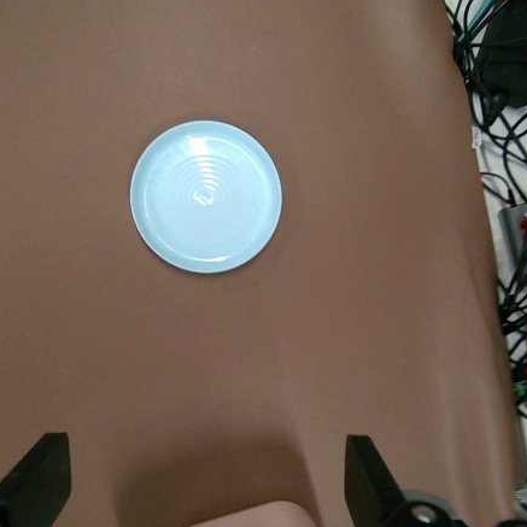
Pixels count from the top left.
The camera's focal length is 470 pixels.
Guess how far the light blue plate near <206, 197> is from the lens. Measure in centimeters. The depth is 58.6 centimeters.
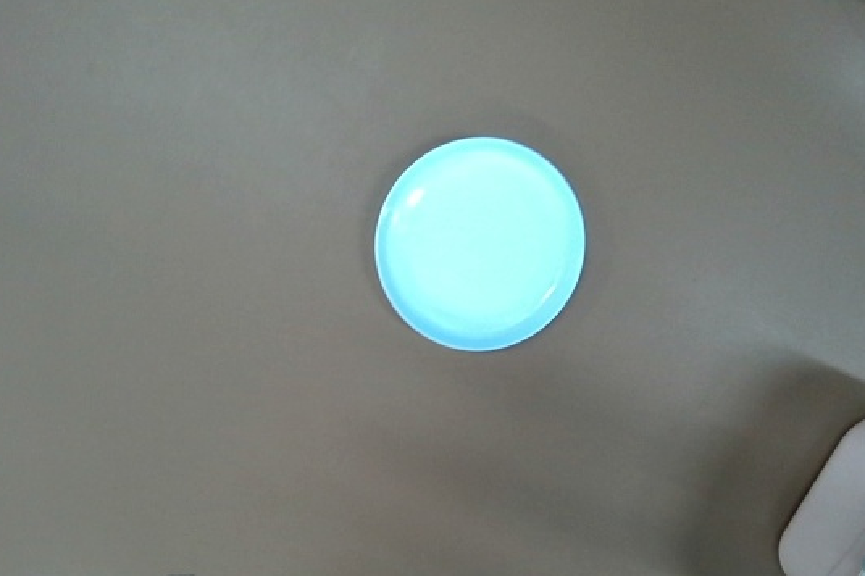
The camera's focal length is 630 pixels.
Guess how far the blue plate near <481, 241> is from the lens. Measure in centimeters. The depth is 56.4 centimeters.
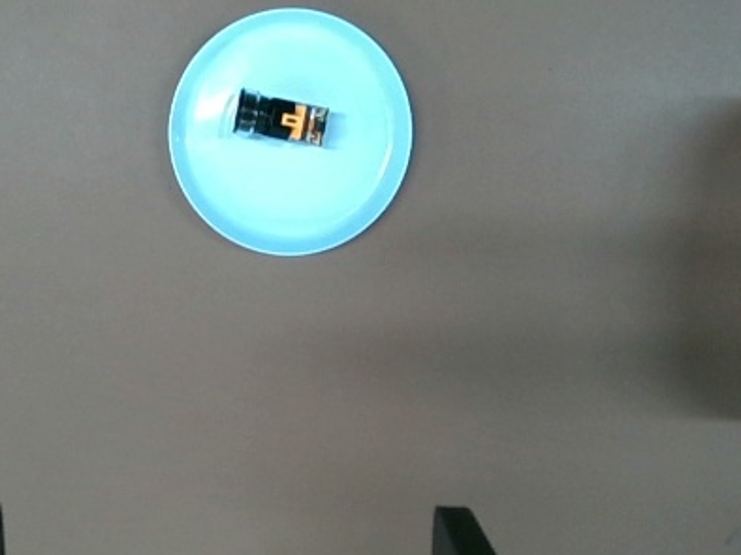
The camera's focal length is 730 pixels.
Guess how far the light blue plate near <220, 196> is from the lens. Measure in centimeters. The depth is 57.8 centimeters.
